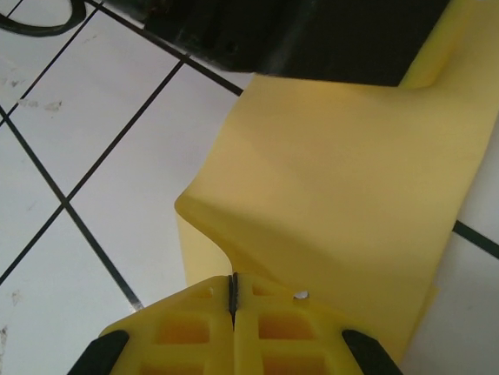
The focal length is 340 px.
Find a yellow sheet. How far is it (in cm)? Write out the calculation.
Location: (329, 187)
Edge pixels: (240, 99), (469, 185)
Apparent size = sqrt((469 - 240)^2 + (185 - 99)^2) = 245 px
Real size ≈ 9.4 cm
Distance = focal length * real size / apparent size = 340 * 9.4 / 245 = 13.0 cm
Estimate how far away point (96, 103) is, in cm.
20.1
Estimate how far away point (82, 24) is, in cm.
23.7
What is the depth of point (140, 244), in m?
0.154
